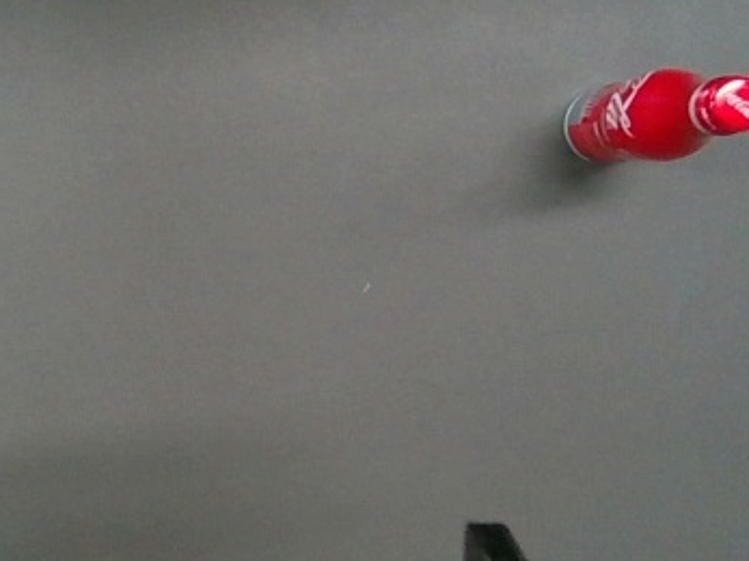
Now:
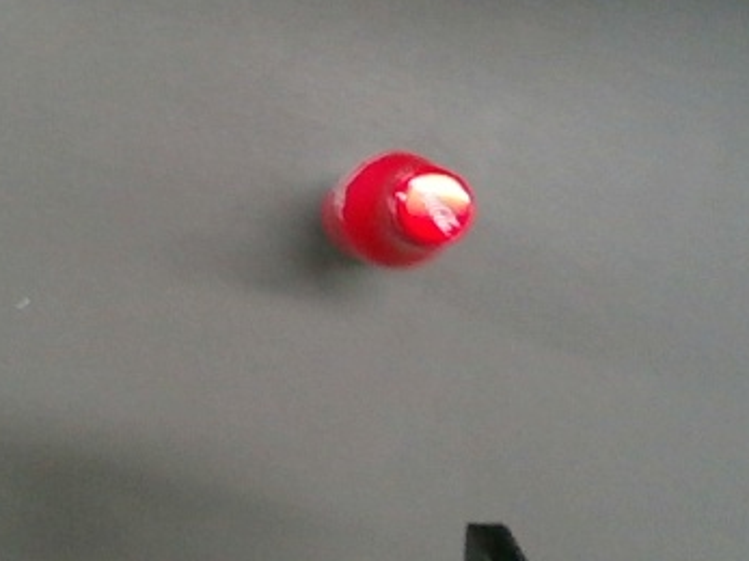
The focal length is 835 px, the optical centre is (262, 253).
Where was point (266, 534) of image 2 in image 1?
[607, 393]
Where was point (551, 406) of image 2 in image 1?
out of view
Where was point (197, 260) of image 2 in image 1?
[484, 206]
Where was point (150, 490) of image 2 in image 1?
[507, 391]
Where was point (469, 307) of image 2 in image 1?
[706, 167]
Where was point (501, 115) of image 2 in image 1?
[682, 9]
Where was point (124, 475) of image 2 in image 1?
[484, 386]
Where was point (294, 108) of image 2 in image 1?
[519, 64]
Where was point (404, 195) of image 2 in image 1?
[713, 105]
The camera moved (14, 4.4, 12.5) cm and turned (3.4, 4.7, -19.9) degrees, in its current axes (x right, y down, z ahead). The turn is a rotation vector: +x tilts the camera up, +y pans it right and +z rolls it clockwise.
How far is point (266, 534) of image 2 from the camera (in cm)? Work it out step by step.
Match in image 1: (607, 393)
Lens distortion: small
Without the rotation = (607, 393) rotated by (-3.4, -4.7, 19.9) degrees = (460, 536)
Parallax in x = 460 - 266 = 194 px
Pixels from centre = 460 - 262 = 198 px
Depth = (focal length * move right - pixels from centre * move ahead) / parallax = (835 * 14 - 198 * 12.5) / 194 = (11690 - 2475) / 194 = 9215 / 194 = 47.5 cm
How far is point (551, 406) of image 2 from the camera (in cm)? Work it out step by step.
Match in image 1: out of view, so can't triangulate
Estimated depth: about 47.3 cm
